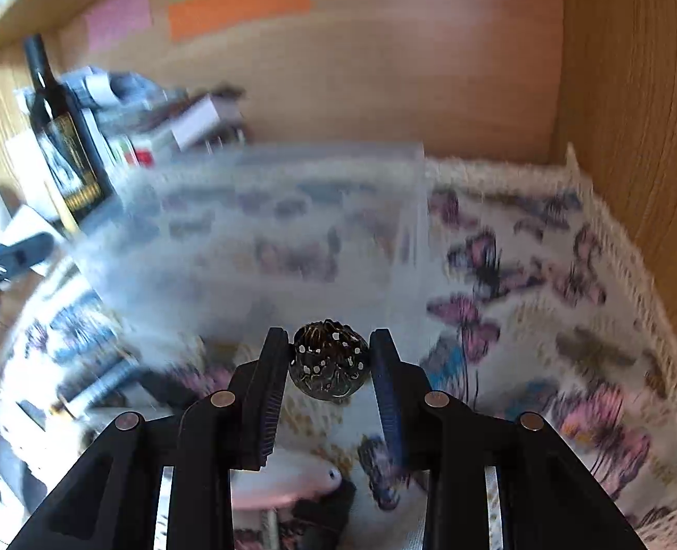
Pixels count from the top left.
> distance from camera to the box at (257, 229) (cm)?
29.3 cm
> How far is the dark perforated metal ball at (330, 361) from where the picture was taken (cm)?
11.2 cm
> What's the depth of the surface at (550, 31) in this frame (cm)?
23.5 cm
